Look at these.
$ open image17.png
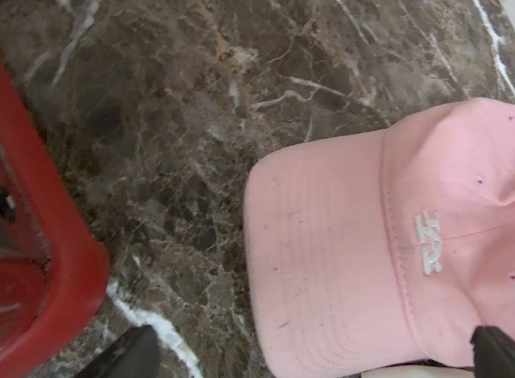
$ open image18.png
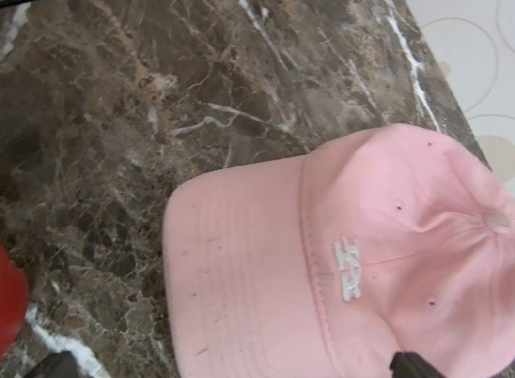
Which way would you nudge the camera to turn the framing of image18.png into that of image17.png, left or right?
left
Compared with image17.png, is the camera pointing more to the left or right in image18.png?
right
